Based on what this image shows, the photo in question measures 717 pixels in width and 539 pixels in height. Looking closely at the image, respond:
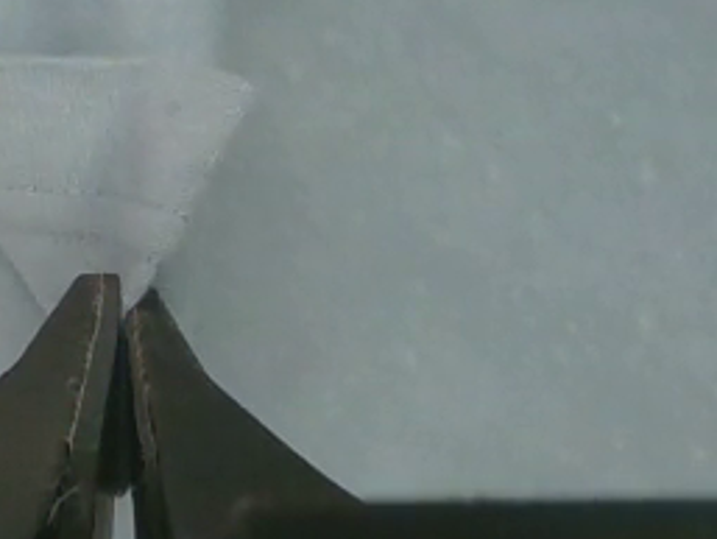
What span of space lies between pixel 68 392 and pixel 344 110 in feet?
0.567

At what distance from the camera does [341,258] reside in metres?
0.268

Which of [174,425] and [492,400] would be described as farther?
[492,400]

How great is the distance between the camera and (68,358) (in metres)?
0.108

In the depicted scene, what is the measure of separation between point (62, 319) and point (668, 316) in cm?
19.7

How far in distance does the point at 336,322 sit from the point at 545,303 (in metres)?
0.051

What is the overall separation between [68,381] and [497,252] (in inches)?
7.29

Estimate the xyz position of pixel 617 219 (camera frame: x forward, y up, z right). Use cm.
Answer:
(28.1, 1.3, 6.1)

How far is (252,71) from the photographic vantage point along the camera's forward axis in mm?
256

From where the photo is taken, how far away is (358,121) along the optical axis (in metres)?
0.264

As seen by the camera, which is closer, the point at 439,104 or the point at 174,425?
the point at 174,425

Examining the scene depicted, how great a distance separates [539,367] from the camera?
28.2 cm

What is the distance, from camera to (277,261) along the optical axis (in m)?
0.265

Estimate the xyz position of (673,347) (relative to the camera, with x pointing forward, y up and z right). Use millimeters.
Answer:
(288, -18, 75)

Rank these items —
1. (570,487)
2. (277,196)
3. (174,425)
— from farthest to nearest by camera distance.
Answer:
(570,487)
(277,196)
(174,425)

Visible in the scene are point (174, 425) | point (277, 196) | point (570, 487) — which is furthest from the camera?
point (570, 487)

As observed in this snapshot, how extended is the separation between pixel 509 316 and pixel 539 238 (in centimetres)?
2.0

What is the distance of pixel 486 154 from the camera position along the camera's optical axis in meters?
0.272

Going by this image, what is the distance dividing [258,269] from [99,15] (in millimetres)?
71

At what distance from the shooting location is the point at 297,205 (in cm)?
26.4

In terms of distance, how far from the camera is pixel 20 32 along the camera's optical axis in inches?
9.21

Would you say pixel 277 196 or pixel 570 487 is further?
pixel 570 487

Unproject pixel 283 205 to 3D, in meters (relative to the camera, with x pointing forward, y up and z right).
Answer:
(0.263, 0.015, -0.018)
